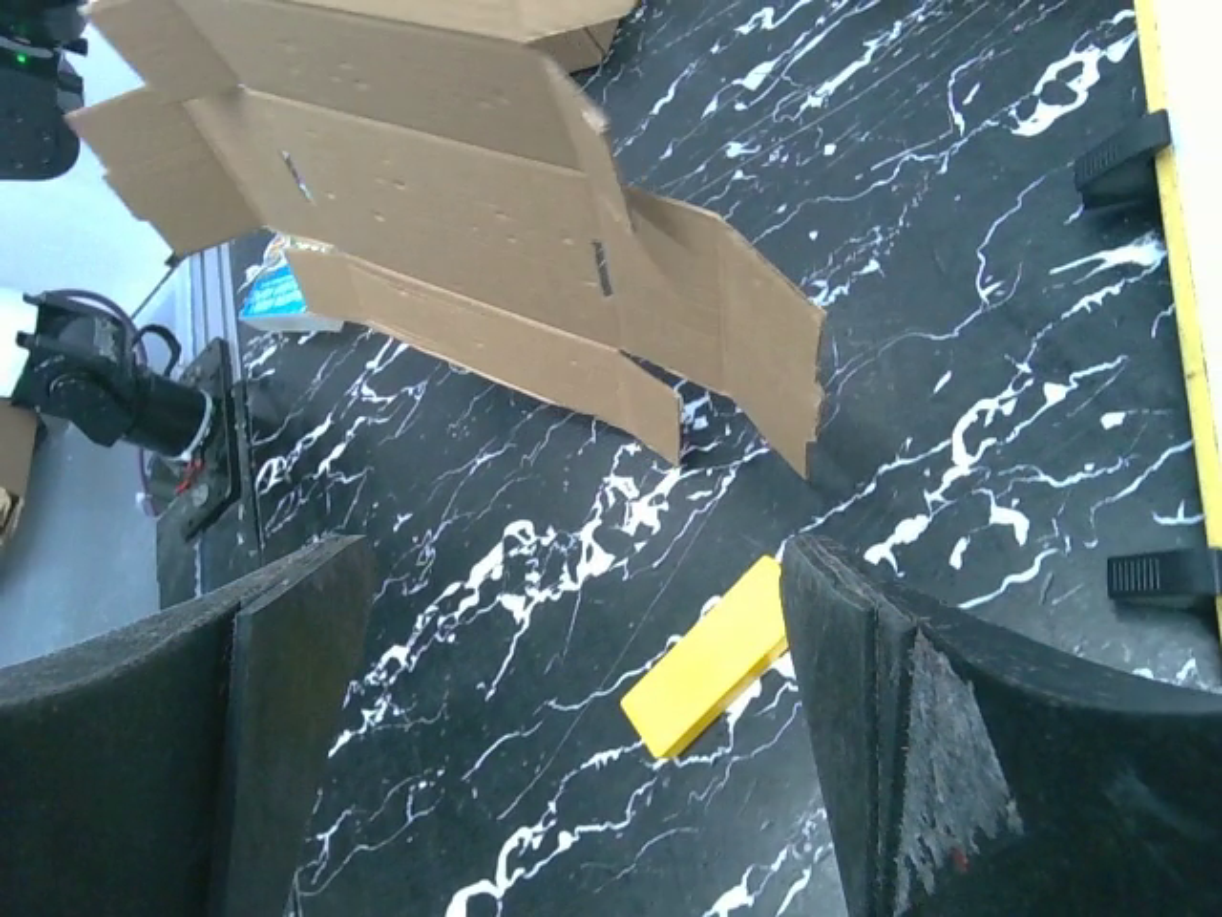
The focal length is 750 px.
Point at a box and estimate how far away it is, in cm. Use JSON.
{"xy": [20, 425], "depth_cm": 84.6}
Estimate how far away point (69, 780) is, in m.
0.067
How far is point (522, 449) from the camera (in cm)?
41.7
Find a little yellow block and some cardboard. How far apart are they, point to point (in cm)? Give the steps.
Little yellow block: pixel (736, 640), depth ≈ 29.2 cm
Cardboard: pixel (440, 153), depth ≈ 29.0 cm
Gap in the image plane ≈ 22.1 cm
Depth gap = 29.2 - 29.0 = 0.2 cm
Straight-line distance = sqrt(gap in the image plane^2 + depth gap^2) = sqrt(22.1^2 + 0.2^2) = 22.1 cm
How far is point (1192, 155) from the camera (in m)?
0.237
